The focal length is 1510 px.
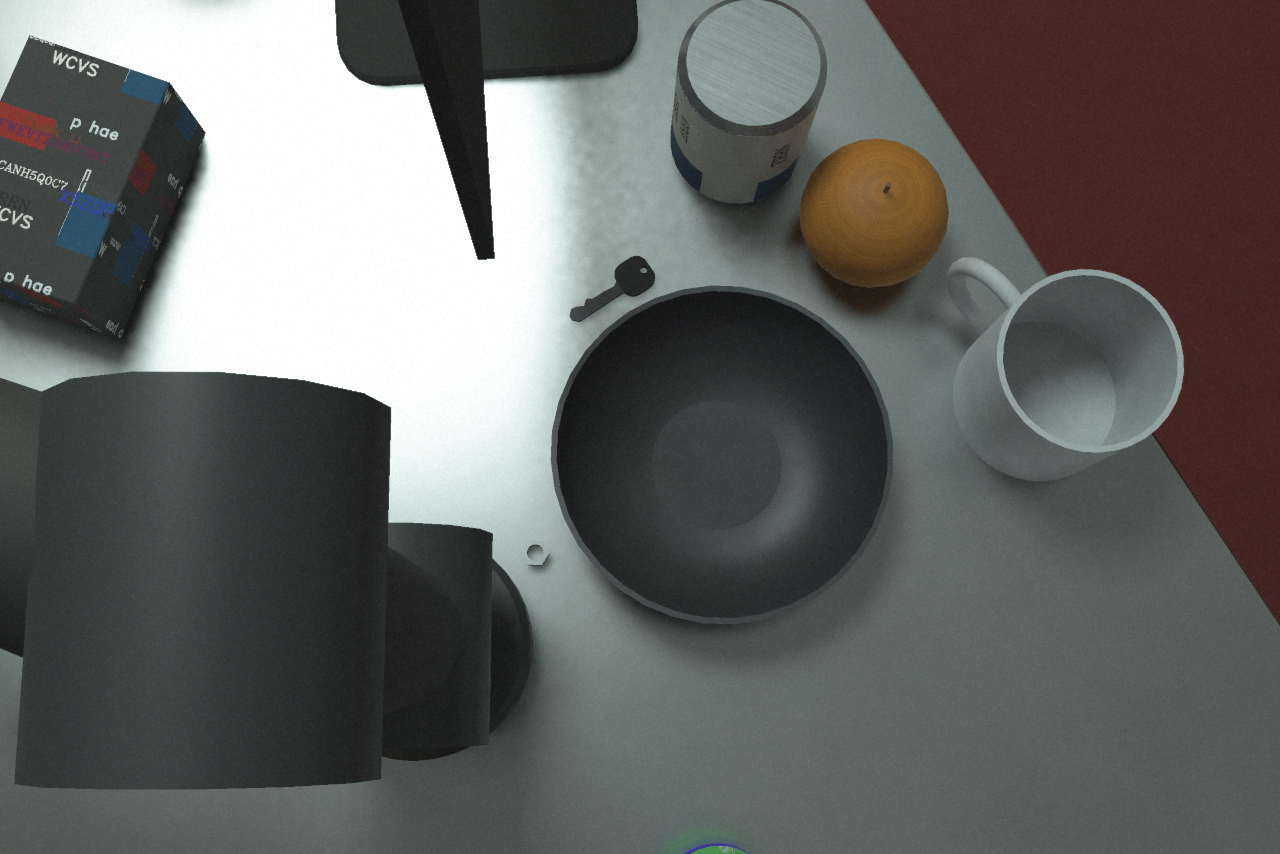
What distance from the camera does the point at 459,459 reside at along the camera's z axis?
2.681 feet

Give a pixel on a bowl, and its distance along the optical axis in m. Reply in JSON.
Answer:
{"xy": [722, 454], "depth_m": 0.816}

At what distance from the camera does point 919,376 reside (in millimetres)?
830

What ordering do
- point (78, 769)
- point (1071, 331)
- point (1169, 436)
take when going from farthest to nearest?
point (1169, 436) > point (1071, 331) > point (78, 769)

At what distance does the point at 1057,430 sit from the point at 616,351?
244 mm

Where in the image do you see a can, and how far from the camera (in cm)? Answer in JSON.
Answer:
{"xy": [745, 98], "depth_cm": 74.0}

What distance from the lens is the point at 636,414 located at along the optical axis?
817 millimetres

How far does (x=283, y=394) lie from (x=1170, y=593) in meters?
0.590

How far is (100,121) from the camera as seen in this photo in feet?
2.534

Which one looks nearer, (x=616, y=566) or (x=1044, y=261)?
(x=616, y=566)

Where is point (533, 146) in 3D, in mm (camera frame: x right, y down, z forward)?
(-60, -157, 850)

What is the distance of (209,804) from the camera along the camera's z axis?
78.3 centimetres

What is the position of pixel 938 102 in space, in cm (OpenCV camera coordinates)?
(33.2, -36.1, 168.2)

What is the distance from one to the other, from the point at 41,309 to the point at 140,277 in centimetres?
5.5

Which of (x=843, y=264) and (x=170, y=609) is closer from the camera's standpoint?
(x=170, y=609)

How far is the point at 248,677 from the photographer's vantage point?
34.7 cm

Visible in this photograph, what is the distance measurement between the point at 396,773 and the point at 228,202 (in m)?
0.326

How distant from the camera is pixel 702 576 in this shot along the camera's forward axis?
0.796 m

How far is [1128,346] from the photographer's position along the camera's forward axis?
0.791 m
